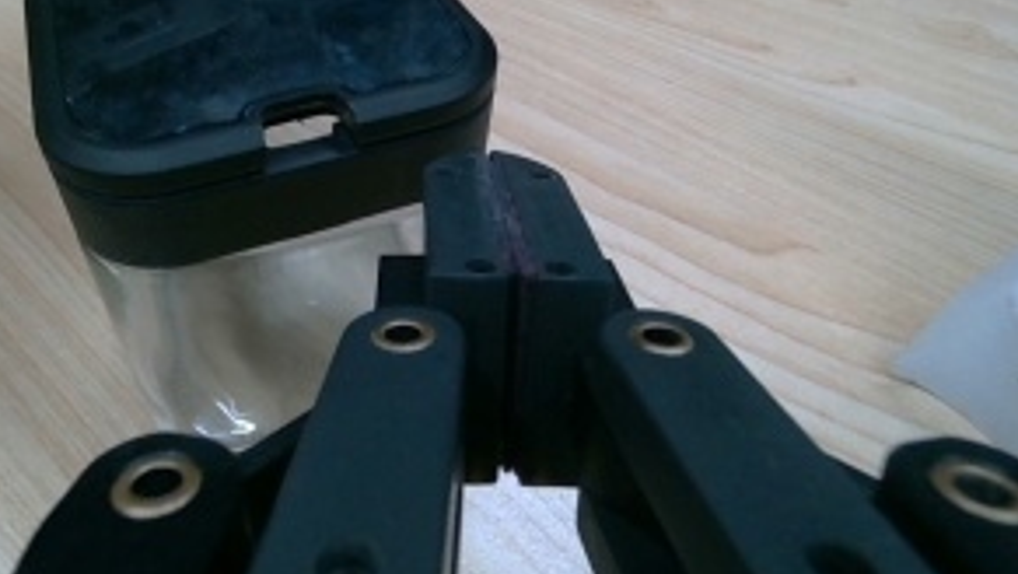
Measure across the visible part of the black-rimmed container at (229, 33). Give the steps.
True size ≈ 7.2 cm
Edges: (79, 229), (486, 35)
Size in pixels = √((486 - 79)² + (229 - 35)²) = 451 px
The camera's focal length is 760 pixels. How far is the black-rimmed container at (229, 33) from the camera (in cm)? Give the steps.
Depth = focal length · true size / size in pixels = 760 · 7.2 / 451 = 12.1 cm
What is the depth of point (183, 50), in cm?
12.3
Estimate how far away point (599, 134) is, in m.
0.251
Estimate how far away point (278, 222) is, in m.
0.118
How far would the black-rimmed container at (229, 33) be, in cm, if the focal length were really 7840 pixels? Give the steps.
Depth = focal length · true size / size in pixels = 7840 · 7.2 / 451 = 125.2 cm
